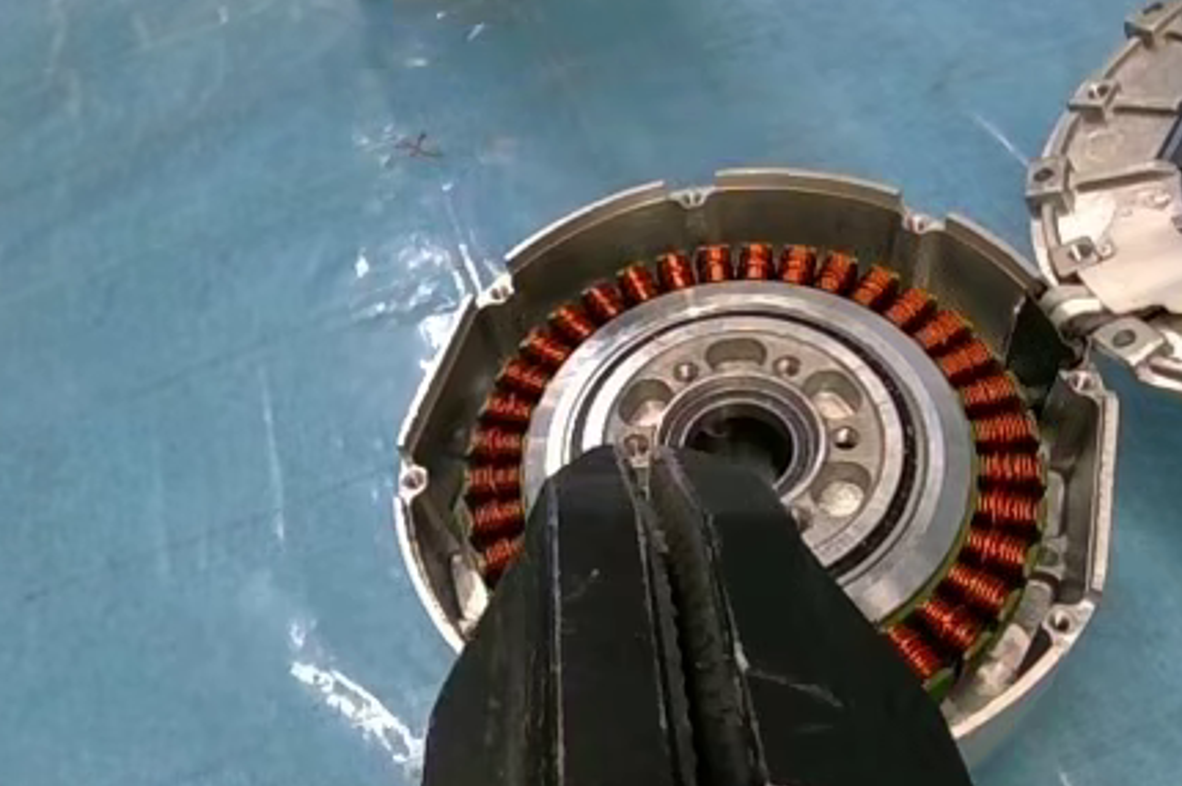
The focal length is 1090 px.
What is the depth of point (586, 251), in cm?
16.6
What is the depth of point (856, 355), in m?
0.15
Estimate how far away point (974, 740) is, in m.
0.12
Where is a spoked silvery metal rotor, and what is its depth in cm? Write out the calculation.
Position in the image: (795, 328)
Edge pixels: (436, 367), (1110, 505)
Span in the image = √((1110 − 436)² + (505 − 367)²) = 688 px
Real span ≈ 8.7 cm
Depth = focal length × real span ÷ span in the image = 1090 × 8.7 ÷ 688 = 13.8 cm
